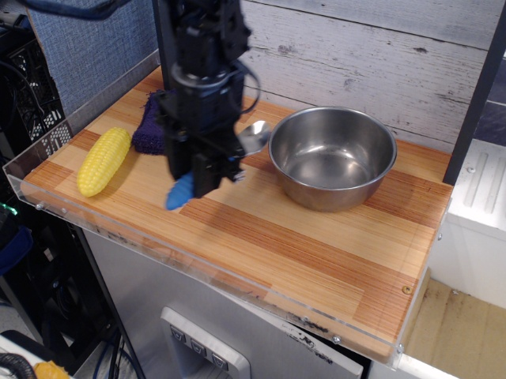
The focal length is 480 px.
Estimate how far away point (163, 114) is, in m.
0.407
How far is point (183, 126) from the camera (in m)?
0.371
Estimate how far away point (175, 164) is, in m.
0.411
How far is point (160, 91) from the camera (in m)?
0.400
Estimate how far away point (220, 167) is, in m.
0.375
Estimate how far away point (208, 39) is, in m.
0.316
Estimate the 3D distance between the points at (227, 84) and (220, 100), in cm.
1.3
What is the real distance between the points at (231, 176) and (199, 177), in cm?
3.0
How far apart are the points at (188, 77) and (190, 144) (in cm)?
7.0
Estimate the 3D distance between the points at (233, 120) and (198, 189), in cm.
6.5
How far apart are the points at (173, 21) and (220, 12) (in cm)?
3.7
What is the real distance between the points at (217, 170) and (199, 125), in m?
0.043
